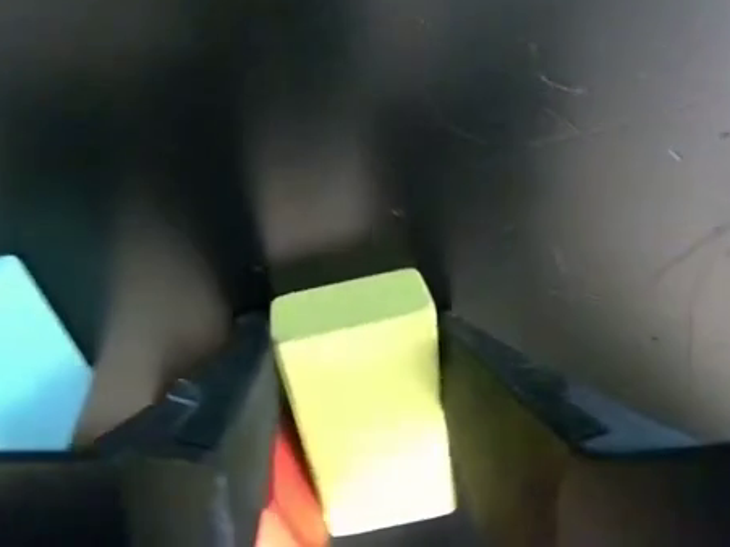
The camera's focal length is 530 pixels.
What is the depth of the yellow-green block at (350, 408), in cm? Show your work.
Actual span ≈ 2.7 cm
Edges: (295, 420), (438, 389)
Apparent span = √((438 - 295)² + (420 - 389)²) = 146 px
Depth = focal length × actual span / apparent span = 530 × 2.7 / 146 = 9.8 cm
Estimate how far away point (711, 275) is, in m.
0.11
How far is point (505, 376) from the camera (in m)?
0.08
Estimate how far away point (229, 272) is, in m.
0.10
